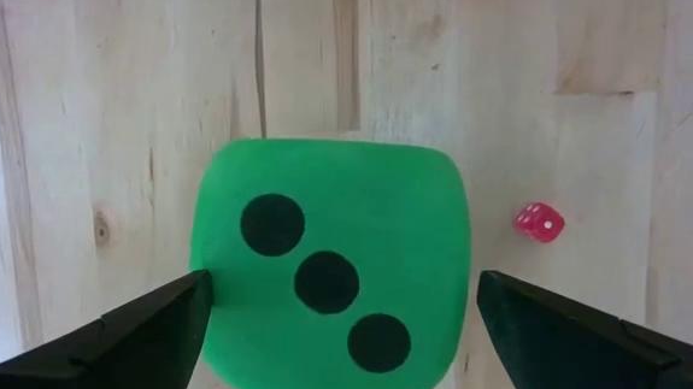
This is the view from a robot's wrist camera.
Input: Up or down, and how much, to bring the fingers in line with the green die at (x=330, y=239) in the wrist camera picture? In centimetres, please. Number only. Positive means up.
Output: +1.3
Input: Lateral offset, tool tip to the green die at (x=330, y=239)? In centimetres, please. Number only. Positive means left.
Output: +0.5
